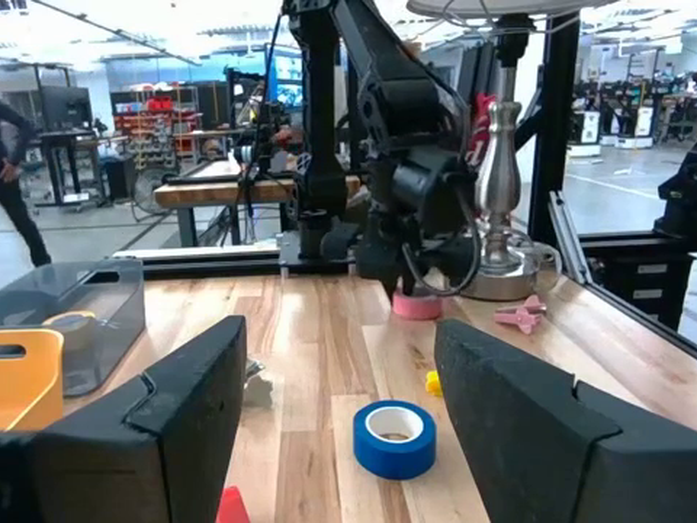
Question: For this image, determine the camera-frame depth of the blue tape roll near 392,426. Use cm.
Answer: 38.8 centimetres

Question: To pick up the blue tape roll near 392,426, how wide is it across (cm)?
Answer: 6.2 centimetres

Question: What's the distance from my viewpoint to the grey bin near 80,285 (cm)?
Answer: 62.9 centimetres

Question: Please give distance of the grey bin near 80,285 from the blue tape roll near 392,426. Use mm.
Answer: 456 millimetres

